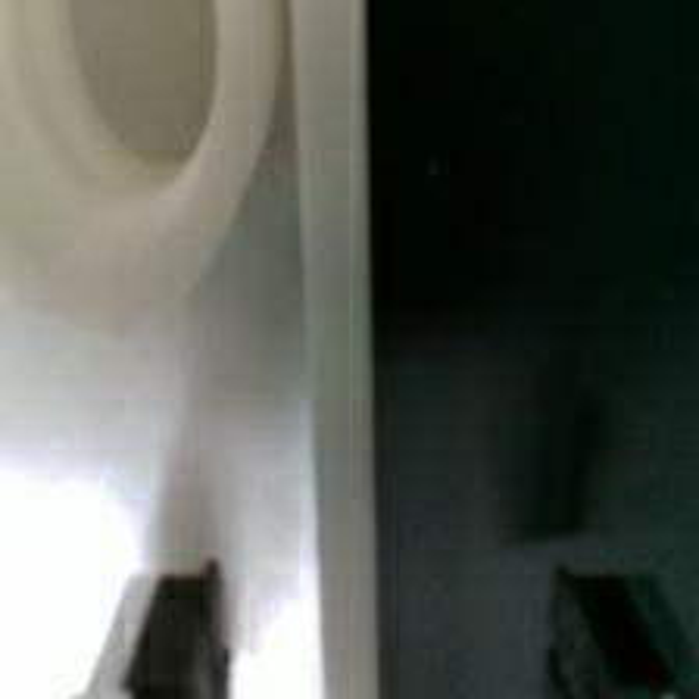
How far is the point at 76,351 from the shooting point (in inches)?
3.47

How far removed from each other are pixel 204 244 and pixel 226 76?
16 millimetres

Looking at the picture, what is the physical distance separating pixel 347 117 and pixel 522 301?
0.037 meters

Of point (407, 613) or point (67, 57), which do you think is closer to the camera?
point (67, 57)

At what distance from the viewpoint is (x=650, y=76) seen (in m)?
0.084

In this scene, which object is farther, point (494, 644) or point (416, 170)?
point (494, 644)

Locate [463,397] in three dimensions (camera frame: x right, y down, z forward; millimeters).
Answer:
(21, 6, 94)

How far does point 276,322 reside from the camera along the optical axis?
90mm

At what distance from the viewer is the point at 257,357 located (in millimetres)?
91

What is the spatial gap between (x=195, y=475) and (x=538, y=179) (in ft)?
0.231

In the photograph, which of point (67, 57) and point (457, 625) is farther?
point (457, 625)

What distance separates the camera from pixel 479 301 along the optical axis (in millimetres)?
91

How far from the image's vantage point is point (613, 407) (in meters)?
0.097

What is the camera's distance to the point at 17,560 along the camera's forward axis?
3.78 inches

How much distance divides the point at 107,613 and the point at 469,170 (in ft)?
0.279

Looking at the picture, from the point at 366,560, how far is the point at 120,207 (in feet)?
0.193

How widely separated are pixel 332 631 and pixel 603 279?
0.216 feet

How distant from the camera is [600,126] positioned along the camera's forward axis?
0.086 meters

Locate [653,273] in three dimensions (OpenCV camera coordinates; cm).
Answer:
(5.5, -0.7, 9.1)

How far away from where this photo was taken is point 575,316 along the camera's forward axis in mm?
92

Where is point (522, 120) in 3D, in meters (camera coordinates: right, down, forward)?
(0.029, -0.022, 0.085)
